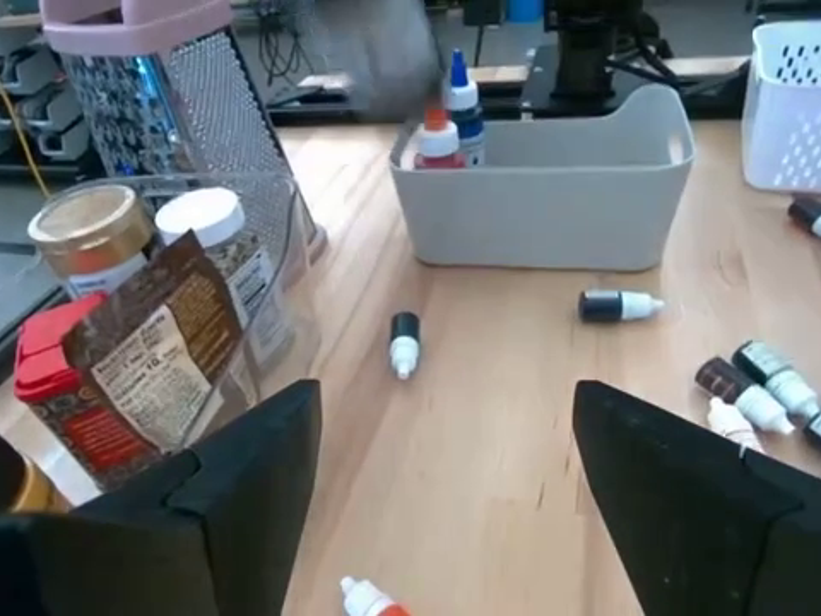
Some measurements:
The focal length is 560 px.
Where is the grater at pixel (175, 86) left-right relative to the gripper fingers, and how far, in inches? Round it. Centering the tool tip on the grater at pixel (175, 86) calls for a sideways translation of 6 in left.
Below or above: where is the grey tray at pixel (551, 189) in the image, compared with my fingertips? In the image, the grey tray at pixel (551, 189) is above the fingertips.
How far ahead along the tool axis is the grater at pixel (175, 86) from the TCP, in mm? Only counting the approach direction, the grater at pixel (175, 86) is forward of the fingertip plane by 253 mm.
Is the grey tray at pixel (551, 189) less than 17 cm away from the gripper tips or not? nope
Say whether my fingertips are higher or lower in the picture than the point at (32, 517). The fingertips are higher in the picture.
